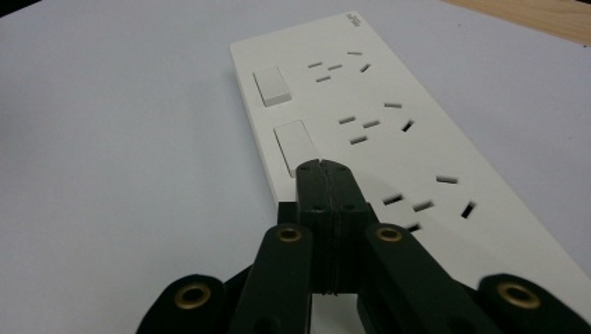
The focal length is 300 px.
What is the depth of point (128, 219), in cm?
15.1
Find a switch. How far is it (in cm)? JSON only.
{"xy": [297, 148], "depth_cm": 13.2}
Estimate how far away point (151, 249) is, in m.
0.14
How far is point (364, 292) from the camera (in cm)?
7.5
